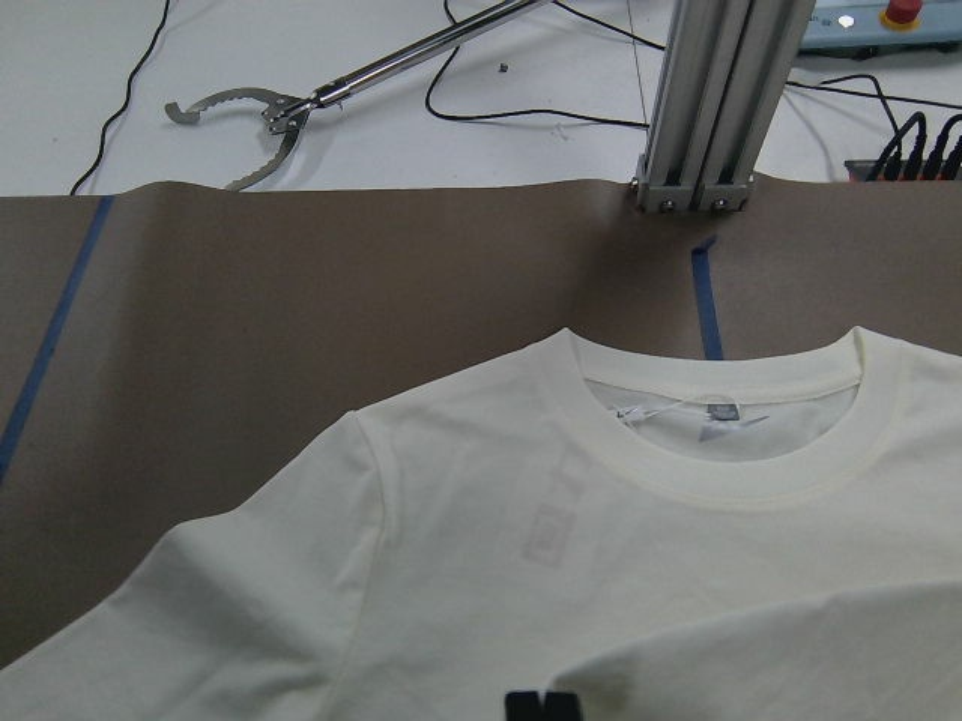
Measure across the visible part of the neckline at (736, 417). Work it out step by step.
Real size ≈ 17.5 cm
Opposite edges: (563, 419), (890, 417)
Size in pixels = √((890 - 563)² + (419 - 417)²) = 327 px
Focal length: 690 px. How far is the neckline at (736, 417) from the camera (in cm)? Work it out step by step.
Depth = focal length · real size / size in pixels = 690 · 17.5 / 327 = 36.9 cm
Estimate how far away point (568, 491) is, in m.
0.358
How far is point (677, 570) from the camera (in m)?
0.335
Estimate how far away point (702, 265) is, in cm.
43.0
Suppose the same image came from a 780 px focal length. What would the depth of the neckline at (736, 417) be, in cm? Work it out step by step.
Depth = focal length · real size / size in pixels = 780 · 17.5 / 327 = 41.7 cm
